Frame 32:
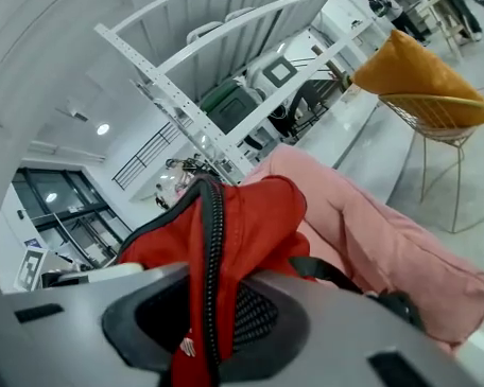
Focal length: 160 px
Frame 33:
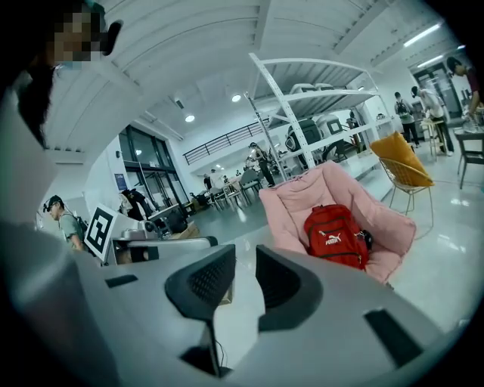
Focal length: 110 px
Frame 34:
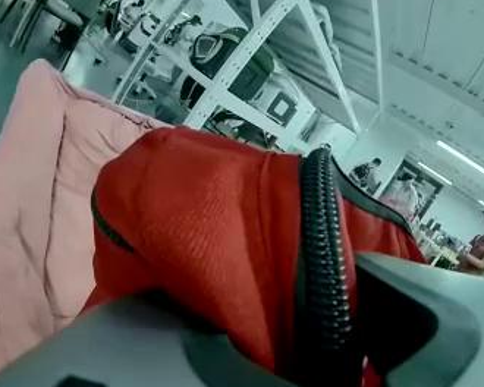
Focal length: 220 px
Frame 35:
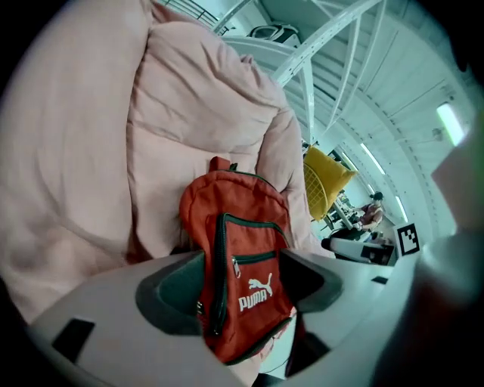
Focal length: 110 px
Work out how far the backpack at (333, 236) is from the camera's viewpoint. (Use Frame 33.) Around 46.1 centimetres.
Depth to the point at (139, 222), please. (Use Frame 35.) Close to 14.1 centimetres.
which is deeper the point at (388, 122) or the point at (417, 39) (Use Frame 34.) The point at (388, 122), I'd say.
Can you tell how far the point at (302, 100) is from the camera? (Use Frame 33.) I'd estimate 77.5 centimetres.
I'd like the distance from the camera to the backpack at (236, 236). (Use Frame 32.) Its depth is about 9.6 centimetres.
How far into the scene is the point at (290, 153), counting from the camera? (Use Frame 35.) Close to 35.8 centimetres.
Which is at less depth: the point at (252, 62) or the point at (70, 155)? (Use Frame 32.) The point at (252, 62) is closer.
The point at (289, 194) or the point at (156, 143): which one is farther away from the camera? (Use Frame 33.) the point at (156, 143)
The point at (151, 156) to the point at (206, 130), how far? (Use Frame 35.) Looks like 10.6 centimetres.
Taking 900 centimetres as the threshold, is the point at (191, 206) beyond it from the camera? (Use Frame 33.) No.
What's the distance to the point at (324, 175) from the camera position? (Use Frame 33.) Roughly 71.1 centimetres from the viewpoint.
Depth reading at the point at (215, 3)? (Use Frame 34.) Approximately 443.9 centimetres.
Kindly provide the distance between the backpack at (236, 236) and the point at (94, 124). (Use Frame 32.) My estimate is 638.0 centimetres.
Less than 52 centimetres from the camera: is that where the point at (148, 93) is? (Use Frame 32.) No.
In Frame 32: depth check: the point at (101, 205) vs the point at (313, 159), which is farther That's the point at (101, 205).
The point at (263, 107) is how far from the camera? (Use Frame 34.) The camera is 108.7 centimetres from the point at (263, 107).
